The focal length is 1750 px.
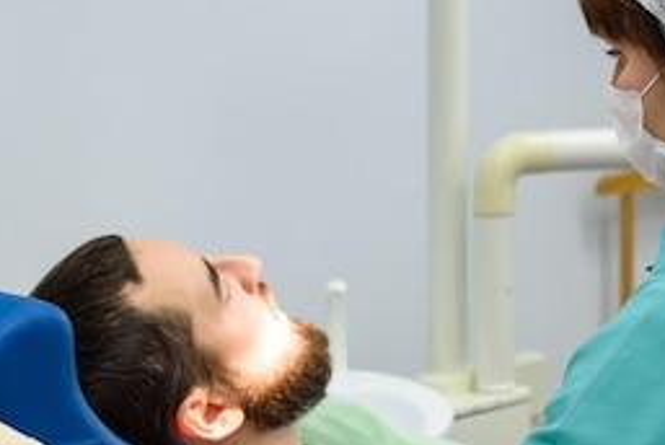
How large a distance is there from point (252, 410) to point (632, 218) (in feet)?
5.50

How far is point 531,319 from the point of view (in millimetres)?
3194

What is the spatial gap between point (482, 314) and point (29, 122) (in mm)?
681

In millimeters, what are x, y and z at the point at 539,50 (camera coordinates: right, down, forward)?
(371, -310, 3140)

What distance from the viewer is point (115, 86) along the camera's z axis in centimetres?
244

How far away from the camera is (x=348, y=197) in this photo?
9.13 ft

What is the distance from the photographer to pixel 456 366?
252cm

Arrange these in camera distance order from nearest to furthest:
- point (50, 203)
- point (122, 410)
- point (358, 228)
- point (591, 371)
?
point (591, 371) < point (122, 410) < point (50, 203) < point (358, 228)

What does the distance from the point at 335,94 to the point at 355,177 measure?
5.5 inches

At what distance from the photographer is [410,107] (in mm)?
2862

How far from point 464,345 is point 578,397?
4.53 ft

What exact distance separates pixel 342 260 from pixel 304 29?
0.37 meters

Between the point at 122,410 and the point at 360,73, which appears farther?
the point at 360,73

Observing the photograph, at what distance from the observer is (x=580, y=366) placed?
3.77 feet

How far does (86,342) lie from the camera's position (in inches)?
67.5

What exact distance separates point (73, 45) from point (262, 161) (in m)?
0.38

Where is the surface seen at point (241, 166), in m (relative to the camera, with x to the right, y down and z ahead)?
(-0.13, -0.08, 2.62)

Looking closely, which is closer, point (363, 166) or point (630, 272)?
point (363, 166)

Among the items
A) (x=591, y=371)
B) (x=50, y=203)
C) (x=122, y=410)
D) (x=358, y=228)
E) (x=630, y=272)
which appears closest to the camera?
(x=591, y=371)

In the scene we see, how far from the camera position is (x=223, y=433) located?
174 cm

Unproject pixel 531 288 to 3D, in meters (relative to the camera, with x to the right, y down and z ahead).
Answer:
(0.36, 0.12, 3.19)

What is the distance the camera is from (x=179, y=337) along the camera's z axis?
1734mm
